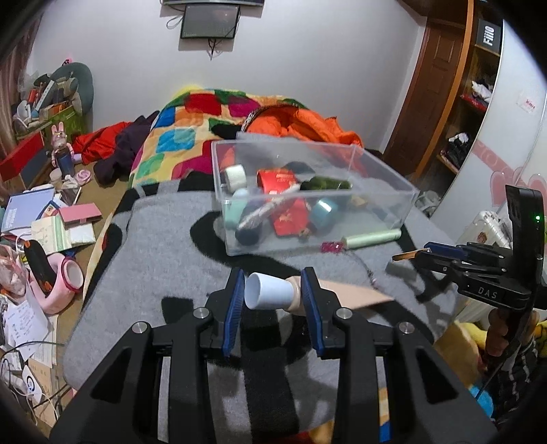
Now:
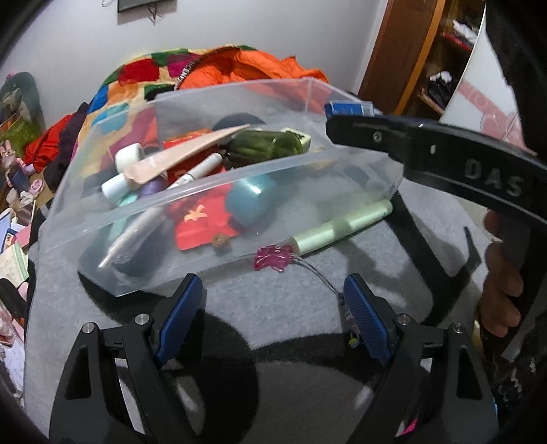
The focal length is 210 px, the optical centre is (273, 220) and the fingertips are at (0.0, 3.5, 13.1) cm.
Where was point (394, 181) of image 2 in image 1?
[401, 218]
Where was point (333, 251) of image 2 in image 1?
[365, 250]
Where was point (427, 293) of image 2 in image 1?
[421, 282]
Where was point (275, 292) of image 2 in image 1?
[334, 264]
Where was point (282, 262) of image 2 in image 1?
[337, 250]
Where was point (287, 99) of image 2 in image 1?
[331, 157]
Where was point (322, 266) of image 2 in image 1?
[359, 256]
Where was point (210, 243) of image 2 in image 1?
[297, 234]
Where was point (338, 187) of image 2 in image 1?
[367, 218]
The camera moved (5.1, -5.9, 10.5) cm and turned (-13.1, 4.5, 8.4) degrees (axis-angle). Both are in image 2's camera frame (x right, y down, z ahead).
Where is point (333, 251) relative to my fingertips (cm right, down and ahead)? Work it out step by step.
Match in image 1: (365, 250)
Lens distortion: small
Corrected for the turn = (365, 250) rotated by (13.1, -4.5, -8.4) degrees = (346, 190)
Shift in y = 190 − 251 = -61 px
Pixels from centre = 190 − 220 = -30 px
Depth = (focal length × move down − pixels from centre × move ahead) ÷ shift = (210 × (-5.9) − (-30) × 10.5) ÷ (-61) = (-1239 − (-315)) ÷ (-61) = -924 ÷ (-61) = 15.1 cm
Right of the camera ≈ 4.5 cm
Down from the camera ≈ 2.3 cm
Offset = (right, down, depth) − fingertips = (4.5, 2.3, 15.1) − (0.0, 3.5, 13.1) = (4.5, -1.2, 2.0) cm
Between the fingers? no
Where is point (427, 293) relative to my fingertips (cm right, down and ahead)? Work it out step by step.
Match in image 1: (421, 282)
Lens distortion: too large to triangulate
Estimated depth ≈ 13.1 cm
Right of the camera ≈ 12.7 cm
Down from the camera ≈ 6.0 cm
Offset = (right, down, depth) − fingertips = (12.7, 6.0, 13.1) − (0.0, 3.5, 13.1) = (12.7, 2.5, 0.0) cm
Between the fingers? no
